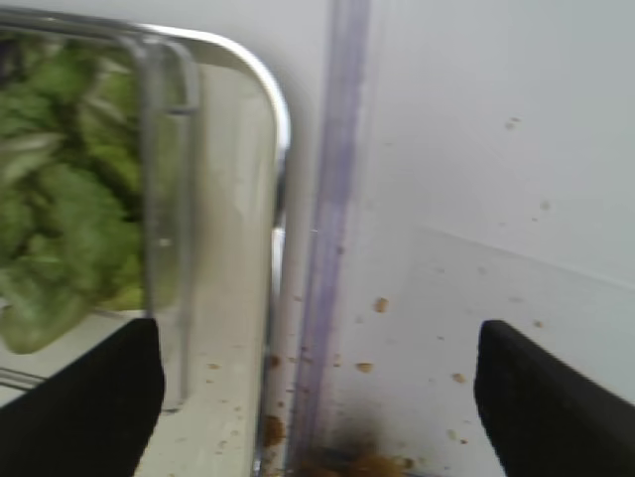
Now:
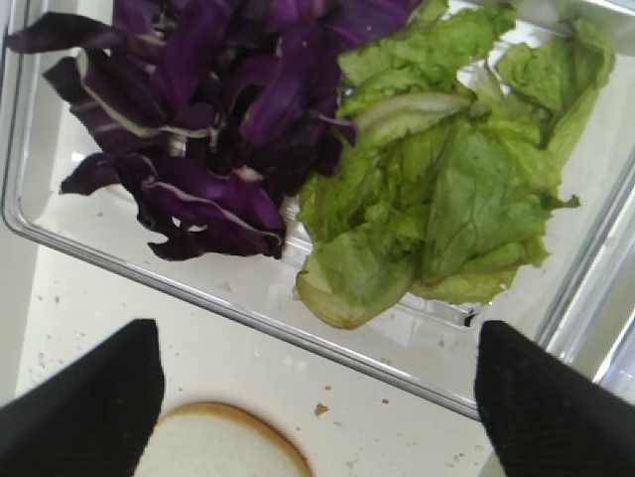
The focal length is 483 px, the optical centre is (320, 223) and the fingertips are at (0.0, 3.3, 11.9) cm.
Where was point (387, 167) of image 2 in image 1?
[33, 202]
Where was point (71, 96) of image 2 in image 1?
out of view
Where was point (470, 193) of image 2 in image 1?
[77, 216]
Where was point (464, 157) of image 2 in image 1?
[61, 186]
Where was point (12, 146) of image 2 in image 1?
out of view
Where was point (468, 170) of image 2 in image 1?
[69, 197]
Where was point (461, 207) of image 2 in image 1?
[73, 231]
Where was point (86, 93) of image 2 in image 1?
out of view
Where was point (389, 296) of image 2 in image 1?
[63, 316]
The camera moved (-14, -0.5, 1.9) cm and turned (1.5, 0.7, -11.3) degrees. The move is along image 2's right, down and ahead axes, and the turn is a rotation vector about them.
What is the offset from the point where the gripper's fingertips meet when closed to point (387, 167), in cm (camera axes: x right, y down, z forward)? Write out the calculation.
In image 1: (33, 202)
Lens distortion: small
With the camera's turn undone = (33, 202) rotated by (-1.5, -0.7, 11.3) degrees = (34, 158)
Parallax in x = 34 - 387 = -353 px
Pixels from centre = 34 - 320 = -286 px
Depth = (focal length · move right - pixels from centre · move ahead) / parallax = (483 · (-14) - (-286) · 1.9) / (-353) = (-6762 - (-543.4)) / (-353) = -6218.6 / (-353) = 17.6 cm
Right of the camera = (x - centre x) · depth / focal length = (387 - 320) · 17.6 / 483 = 2.4 cm
Down from the camera = (y - centre y) · depth / focal length = (167 - 223) · 17.6 / 483 = -2.0 cm
Offset = (right, down, depth) - fingertips = (2.4, -2.0, 17.6) - (0.0, 3.3, 11.9) = (2.4, -5.3, 5.7) cm
Between the fingers? no
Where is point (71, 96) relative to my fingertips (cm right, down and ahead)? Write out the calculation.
In image 1: out of view, so can't triangulate
Depth by eye ≈ 17.6 cm
Right of the camera ≈ -8.9 cm
Down from the camera ≈ -4.6 cm
Offset = (right, down, depth) - fingertips = (-8.9, -4.6, 17.6) - (0.0, 3.3, 11.9) = (-8.9, -7.9, 5.7) cm
Between the fingers? no
